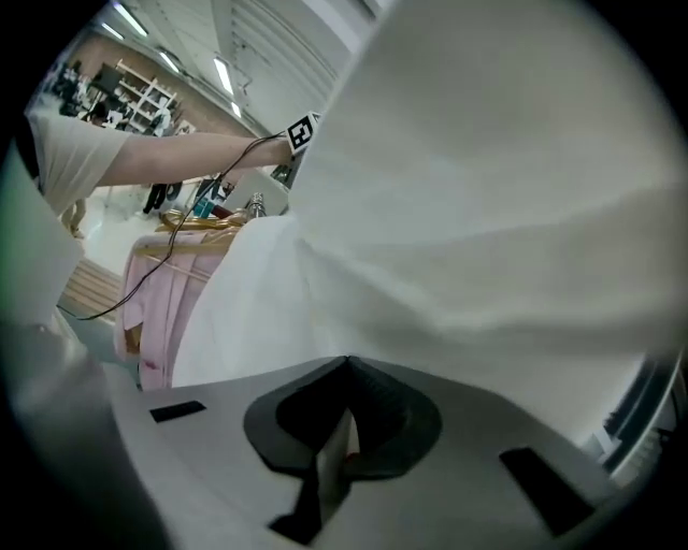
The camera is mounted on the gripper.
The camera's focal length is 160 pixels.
**So how far away from us is the point at (199, 256) in this picture? Measure in metres.**
about 0.316 m

**In three-dimensional space, how far apart are the point at (235, 230) and the point at (204, 266)? Measure in metres.**
about 0.125 m

**Could you tell me how far apart the point at (218, 244) and the point at (199, 256) really are? Measure in metres.**
about 0.061 m

**From the viewpoint of this shot, is the point at (235, 230) under 0.5 m away? Answer yes or no.**
yes

**Depth estimate for the point at (204, 266), please. Measure in metres.**
about 0.335 m

